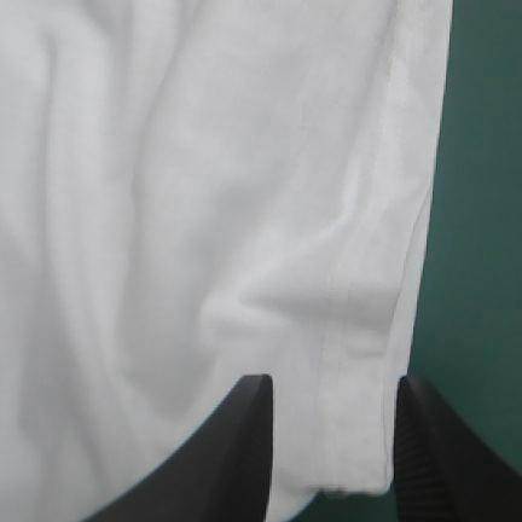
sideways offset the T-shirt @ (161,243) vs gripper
It's 5.7 cm to the left.
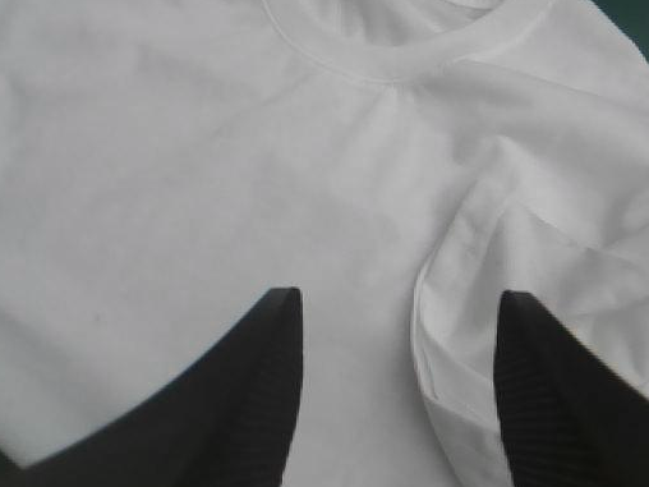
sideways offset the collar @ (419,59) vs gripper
It's 1.3 cm to the right.
